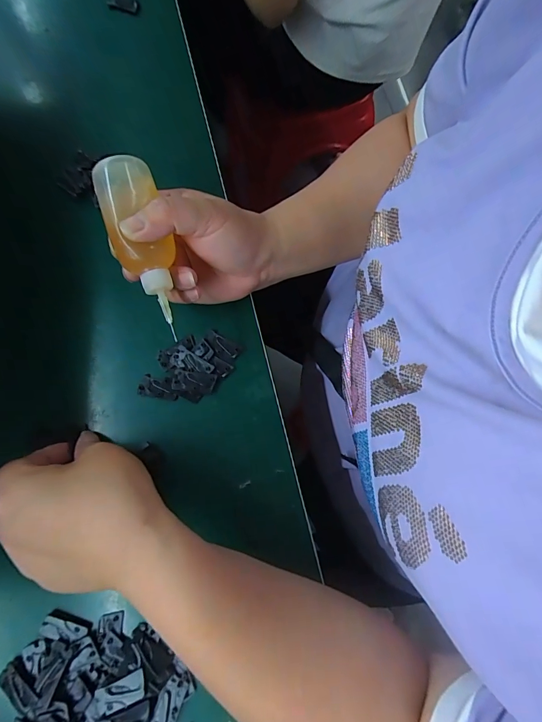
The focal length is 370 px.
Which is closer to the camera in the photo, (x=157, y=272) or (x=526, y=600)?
(x=526, y=600)

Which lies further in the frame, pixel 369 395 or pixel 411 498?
pixel 369 395

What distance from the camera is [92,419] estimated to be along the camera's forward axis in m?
0.306

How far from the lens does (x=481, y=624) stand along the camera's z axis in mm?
157

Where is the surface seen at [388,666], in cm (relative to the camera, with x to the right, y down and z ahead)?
(6.7, 17.5, 21.3)

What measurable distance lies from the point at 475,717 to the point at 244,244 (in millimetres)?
288

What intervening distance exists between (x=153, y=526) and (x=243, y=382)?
136 mm

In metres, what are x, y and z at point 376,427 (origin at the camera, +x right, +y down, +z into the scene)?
(0.069, 0.043, 0.242)

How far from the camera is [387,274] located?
225mm

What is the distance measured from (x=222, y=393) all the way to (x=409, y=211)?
19.1cm

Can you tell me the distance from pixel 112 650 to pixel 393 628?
195mm

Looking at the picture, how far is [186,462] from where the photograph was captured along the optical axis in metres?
0.298

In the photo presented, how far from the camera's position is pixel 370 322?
0.246m

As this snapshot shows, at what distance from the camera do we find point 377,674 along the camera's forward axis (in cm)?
20.7

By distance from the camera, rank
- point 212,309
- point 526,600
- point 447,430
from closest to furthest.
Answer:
point 526,600, point 447,430, point 212,309

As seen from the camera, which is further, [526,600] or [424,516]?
[424,516]

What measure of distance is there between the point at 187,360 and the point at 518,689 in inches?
10.48

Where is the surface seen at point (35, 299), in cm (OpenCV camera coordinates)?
(-40.3, -10.6, 63.7)

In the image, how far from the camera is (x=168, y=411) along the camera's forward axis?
305mm

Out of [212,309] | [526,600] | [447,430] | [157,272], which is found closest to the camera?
[526,600]

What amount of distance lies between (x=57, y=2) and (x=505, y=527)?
2.163 feet

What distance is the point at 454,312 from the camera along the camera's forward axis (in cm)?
19.2

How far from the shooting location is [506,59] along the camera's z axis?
185 millimetres
